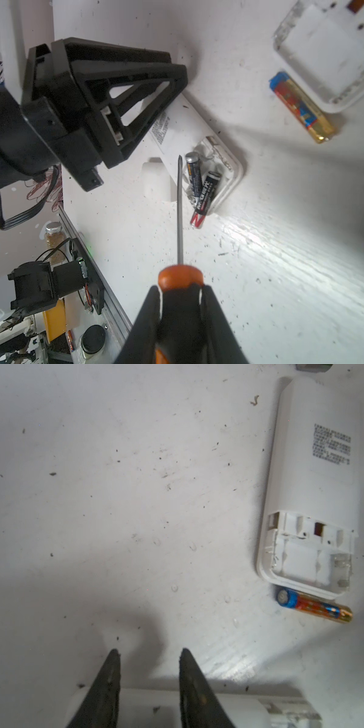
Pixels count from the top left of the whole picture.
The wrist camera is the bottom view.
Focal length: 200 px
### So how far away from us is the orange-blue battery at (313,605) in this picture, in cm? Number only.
12.7

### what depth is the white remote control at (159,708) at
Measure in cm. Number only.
9.6

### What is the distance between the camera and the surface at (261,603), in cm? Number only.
12.7

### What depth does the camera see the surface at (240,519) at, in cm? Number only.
12.9

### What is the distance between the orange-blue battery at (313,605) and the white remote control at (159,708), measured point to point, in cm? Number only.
9.6

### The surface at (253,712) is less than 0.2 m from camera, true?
Yes.

